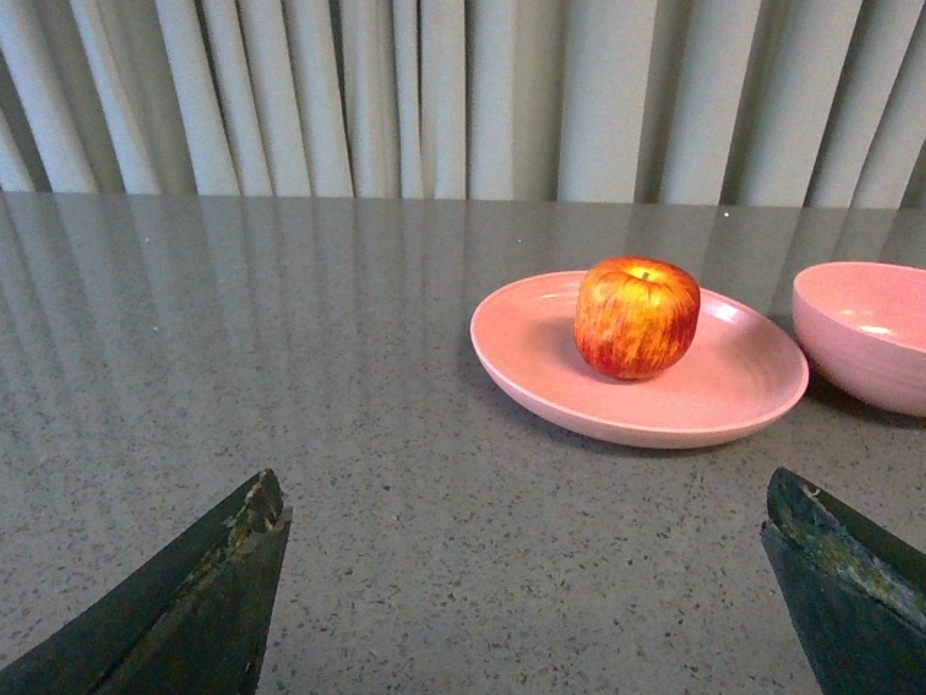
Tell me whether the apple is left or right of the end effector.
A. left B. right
B
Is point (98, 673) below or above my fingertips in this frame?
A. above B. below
B
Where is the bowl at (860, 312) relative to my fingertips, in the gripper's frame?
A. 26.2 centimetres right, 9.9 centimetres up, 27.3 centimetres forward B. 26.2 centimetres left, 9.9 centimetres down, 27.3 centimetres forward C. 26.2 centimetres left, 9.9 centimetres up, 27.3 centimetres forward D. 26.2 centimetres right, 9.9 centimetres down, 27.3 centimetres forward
D
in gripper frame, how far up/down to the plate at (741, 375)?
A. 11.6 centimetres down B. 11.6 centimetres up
A
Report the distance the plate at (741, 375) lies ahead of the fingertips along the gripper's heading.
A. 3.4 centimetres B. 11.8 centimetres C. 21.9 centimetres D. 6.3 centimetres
C
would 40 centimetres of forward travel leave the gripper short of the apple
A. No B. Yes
A
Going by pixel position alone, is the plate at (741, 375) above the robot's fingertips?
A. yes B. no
A
